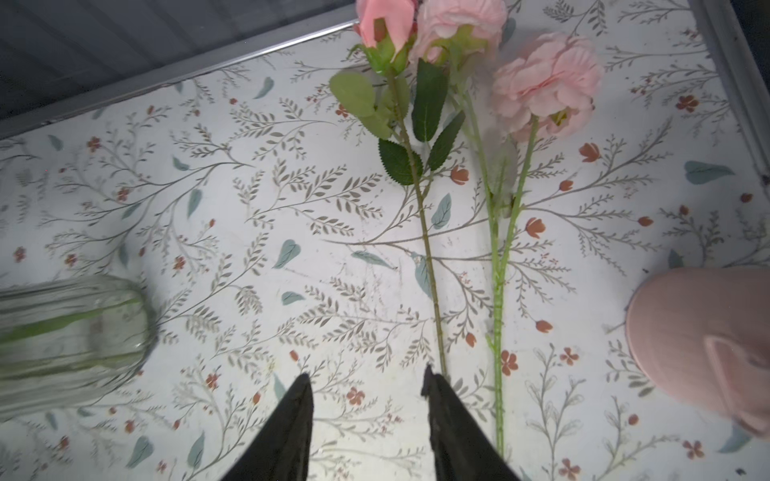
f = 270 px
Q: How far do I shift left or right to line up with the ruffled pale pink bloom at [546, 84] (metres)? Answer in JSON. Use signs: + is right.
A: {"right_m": 0.124}
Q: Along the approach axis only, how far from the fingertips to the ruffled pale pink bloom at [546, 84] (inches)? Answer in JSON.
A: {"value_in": 6.3}
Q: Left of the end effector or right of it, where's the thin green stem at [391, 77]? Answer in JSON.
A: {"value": "right"}
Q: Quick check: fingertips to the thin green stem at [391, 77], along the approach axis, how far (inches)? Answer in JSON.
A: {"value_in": 8.3}
